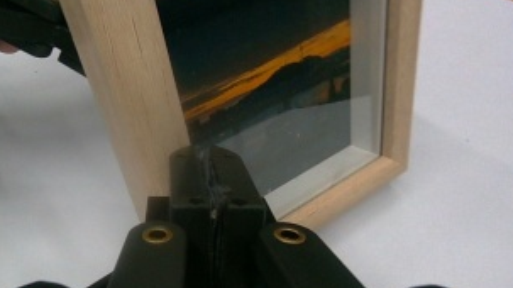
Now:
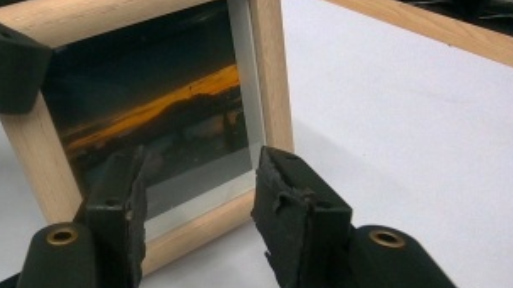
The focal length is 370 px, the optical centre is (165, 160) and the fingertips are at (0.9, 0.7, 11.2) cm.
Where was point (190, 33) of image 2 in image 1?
out of view
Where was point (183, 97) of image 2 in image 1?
[294, 60]
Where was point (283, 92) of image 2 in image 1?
[413, 50]
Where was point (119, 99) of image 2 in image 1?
[228, 61]
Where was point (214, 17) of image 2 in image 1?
out of view
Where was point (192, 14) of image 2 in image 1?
out of view
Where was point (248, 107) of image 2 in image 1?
[356, 72]
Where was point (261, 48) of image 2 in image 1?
out of view
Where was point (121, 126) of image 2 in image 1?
[228, 95]
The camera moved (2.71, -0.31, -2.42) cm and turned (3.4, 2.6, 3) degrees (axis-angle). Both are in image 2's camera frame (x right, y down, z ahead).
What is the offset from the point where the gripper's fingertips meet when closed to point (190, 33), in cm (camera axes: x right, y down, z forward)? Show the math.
Match in image 1: out of view, so can't triangulate
Depth ≈ 14.3 cm
Right of the camera = (x - centre x) · depth / focal length = (190 - 165) · 14.3 / 370 = 1.0 cm
Down from the camera = (y - centre y) · depth / focal length = (33 - 160) · 14.3 / 370 = -4.9 cm
From the fingertips = (right, down, depth) - fingertips = (1.0, -4.9, 14.3) - (0.9, 0.7, 11.2) = (0.1, -5.6, 3.1) cm
If I closed now, would that point be between the fingertips? no
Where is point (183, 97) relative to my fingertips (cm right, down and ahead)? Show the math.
Match in image 1: (294, 60)
Lens distortion: small
Corrected for the turn = (294, 60) rotated by (-3.4, -2.6, -3) degrees = (269, 78)
Disparity in x = 269 - 183 = 86 px
Pixels from centre = 269 - 165 = 104 px
Depth = (focal length · move right - pixels from centre · move ahead) / disparity = (370 · 2.71 - 104 · (-2.42)) / 86 = (1002.7 - (-251.68)) / 86 = 1254.38 / 86 = 14.6 cm
Right of the camera = (x - centre x) · depth / focal length = (183 - 165) · 14.6 / 370 = 0.7 cm
Down from the camera = (y - centre y) · depth / focal length = (97 - 160) · 14.6 / 370 = -2.5 cm
From the fingertips = (right, down, depth) - fingertips = (0.7, -2.5, 14.6) - (0.9, 0.7, 11.2) = (-0.2, -3.2, 3.4) cm
If I closed now, would that point be between the fingertips? no
